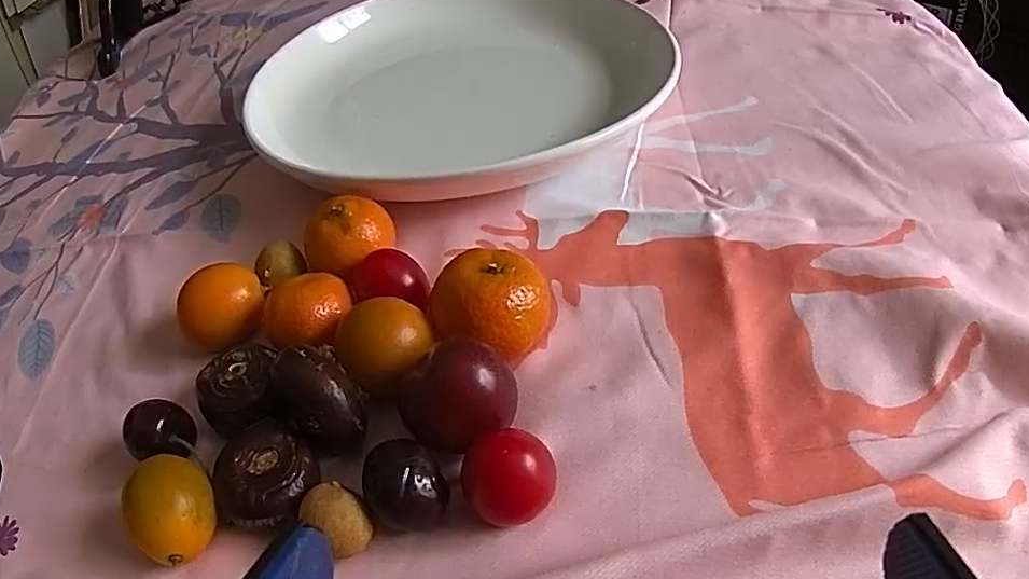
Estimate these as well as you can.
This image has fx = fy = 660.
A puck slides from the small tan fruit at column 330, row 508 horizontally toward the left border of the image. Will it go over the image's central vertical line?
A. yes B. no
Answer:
B
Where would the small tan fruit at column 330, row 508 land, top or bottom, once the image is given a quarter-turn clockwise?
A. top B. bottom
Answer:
A
